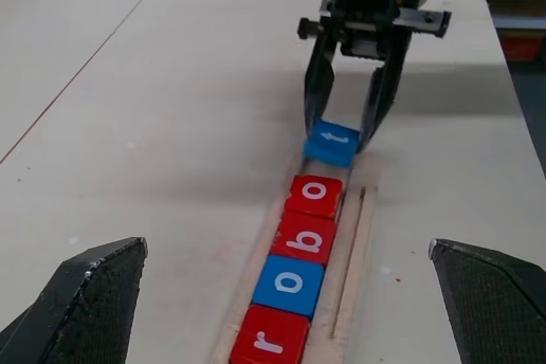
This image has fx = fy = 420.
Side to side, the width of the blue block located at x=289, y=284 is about 3.1 cm.
